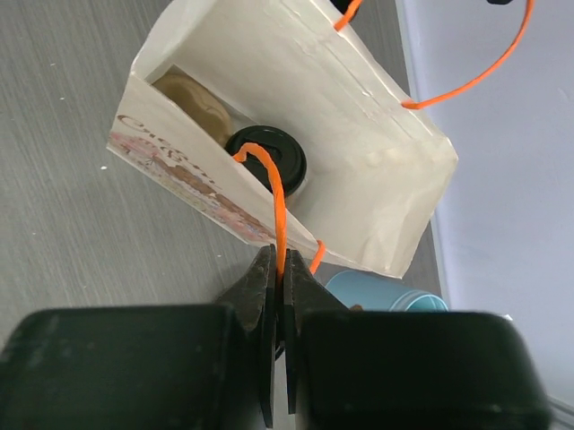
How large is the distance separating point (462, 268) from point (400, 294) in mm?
301

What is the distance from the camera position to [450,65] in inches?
23.26

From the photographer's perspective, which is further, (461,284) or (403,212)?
(461,284)

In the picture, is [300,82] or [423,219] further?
[300,82]

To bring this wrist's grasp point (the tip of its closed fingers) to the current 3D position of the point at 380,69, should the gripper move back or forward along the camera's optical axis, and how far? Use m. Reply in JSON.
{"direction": "forward", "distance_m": 0.096}

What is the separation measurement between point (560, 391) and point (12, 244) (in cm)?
82.5

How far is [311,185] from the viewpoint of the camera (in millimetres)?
434

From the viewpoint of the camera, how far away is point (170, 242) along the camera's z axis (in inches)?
17.04

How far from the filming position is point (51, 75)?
36.2cm

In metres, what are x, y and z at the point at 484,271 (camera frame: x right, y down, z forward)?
(0.364, 0.106, 0.647)

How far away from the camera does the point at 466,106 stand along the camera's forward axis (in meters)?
0.59

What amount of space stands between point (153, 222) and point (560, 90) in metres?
0.56

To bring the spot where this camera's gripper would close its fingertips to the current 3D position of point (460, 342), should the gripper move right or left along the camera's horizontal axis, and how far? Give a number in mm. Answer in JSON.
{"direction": "right", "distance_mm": 19}

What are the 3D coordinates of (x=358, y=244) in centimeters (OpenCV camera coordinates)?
(6.0, 2.6, 30.4)

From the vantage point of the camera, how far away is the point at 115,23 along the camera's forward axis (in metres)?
0.39

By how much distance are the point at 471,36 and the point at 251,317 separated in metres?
0.64

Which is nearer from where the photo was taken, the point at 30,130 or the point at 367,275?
the point at 30,130

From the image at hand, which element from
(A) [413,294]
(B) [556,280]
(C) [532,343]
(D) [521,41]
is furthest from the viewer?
(C) [532,343]

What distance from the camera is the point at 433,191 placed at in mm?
274

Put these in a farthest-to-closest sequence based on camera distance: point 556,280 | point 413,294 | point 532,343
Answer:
point 532,343
point 556,280
point 413,294

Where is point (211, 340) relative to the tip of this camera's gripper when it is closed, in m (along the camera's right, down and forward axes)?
(-0.005, -0.006, -0.115)

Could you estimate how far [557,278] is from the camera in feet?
1.78

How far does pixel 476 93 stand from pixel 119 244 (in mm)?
577

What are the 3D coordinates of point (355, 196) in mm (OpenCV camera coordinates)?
(65, -17, 341)

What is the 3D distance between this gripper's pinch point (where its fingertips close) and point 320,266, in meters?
0.41

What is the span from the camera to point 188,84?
1.267 ft
